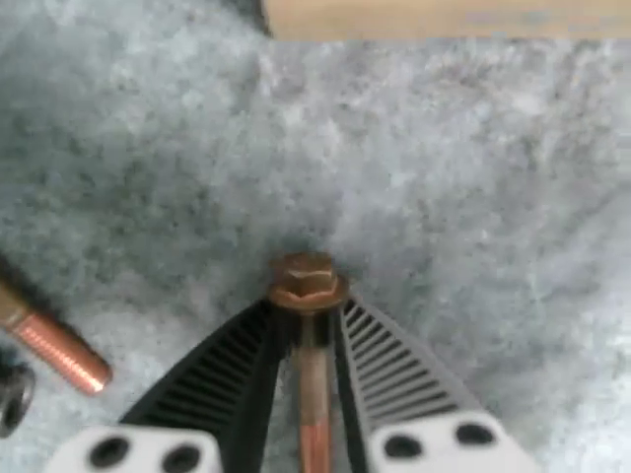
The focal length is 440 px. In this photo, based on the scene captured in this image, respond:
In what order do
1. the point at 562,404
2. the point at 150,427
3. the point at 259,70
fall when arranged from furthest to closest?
the point at 562,404, the point at 259,70, the point at 150,427

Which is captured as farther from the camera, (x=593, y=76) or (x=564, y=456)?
(x=564, y=456)

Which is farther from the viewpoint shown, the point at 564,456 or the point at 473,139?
the point at 564,456

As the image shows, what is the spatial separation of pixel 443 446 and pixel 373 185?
0.204 feet

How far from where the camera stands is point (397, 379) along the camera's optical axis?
3.52 inches

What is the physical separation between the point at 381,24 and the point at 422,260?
5.9 cm

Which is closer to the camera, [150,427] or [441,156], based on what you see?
[150,427]

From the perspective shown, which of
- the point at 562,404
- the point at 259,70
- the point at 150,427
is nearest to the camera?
the point at 150,427

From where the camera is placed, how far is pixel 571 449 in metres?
0.138

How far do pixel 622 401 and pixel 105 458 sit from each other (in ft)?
0.467

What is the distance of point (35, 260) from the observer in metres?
0.113

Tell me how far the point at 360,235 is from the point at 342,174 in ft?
0.054

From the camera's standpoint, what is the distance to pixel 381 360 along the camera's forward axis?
9.5 centimetres

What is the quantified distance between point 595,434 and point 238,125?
0.460 feet

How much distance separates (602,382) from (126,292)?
139 mm

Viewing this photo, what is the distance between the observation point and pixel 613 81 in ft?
0.355

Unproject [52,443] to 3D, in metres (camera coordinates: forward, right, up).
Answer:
(0.129, -0.076, -0.060)

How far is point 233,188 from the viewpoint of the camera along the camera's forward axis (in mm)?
110

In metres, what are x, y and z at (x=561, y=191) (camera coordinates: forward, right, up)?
(0.115, 0.064, 0.012)

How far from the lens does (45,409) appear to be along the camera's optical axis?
0.125 metres

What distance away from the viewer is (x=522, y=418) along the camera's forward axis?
0.440 feet

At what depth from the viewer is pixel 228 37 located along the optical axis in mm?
101

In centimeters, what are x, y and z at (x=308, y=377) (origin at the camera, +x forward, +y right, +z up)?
(11.8, -0.2, -3.7)
